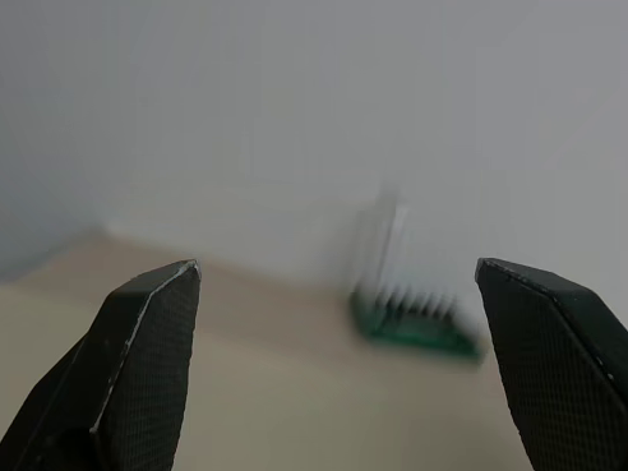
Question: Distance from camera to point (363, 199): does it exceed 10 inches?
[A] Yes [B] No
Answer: A

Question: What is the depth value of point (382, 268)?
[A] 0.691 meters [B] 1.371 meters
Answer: A

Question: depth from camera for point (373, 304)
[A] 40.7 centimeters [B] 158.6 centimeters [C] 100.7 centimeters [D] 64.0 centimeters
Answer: D

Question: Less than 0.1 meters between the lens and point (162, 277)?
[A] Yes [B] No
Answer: A

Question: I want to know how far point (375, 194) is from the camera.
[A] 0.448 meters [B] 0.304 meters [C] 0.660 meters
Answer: C

